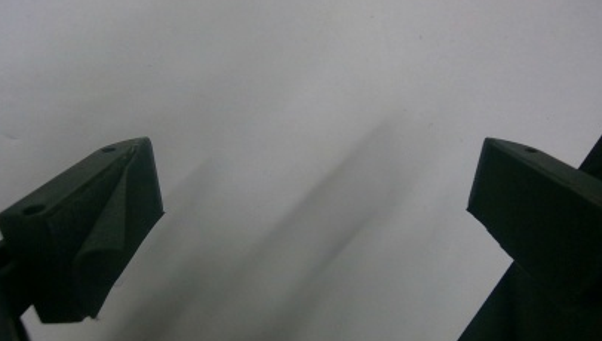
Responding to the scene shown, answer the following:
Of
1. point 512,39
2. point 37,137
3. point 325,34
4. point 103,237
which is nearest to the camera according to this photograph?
point 103,237

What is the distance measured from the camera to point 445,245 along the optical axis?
0.449 feet

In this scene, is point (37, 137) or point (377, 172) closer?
point (37, 137)

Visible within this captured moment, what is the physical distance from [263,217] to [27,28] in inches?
3.89

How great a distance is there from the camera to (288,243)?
0.395ft

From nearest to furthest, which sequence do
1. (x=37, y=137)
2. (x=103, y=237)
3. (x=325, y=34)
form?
(x=103, y=237) < (x=37, y=137) < (x=325, y=34)

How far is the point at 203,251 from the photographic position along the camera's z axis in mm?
113

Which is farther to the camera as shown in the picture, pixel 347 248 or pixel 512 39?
pixel 512 39

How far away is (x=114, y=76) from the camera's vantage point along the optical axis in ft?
0.36

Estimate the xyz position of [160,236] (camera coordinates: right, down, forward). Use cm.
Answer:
(-4.8, 2.3, 10.9)

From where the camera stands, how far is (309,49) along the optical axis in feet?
0.42

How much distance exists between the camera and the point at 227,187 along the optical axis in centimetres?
11.6

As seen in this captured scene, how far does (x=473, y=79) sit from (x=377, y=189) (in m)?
0.07

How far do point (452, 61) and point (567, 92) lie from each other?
6.8cm

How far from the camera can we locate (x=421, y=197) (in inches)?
5.35

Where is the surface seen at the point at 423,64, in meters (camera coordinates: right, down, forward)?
(0.054, -0.047, 0.141)

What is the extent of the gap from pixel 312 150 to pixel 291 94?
0.076ft

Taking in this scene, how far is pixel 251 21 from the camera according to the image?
4.83 inches

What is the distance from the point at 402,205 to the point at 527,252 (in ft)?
0.20

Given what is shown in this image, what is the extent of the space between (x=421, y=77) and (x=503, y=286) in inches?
3.96

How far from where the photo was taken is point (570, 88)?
16.2cm

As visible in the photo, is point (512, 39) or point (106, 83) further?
point (512, 39)

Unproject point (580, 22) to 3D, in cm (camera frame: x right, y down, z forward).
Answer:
(14.6, -7.7, 16.7)
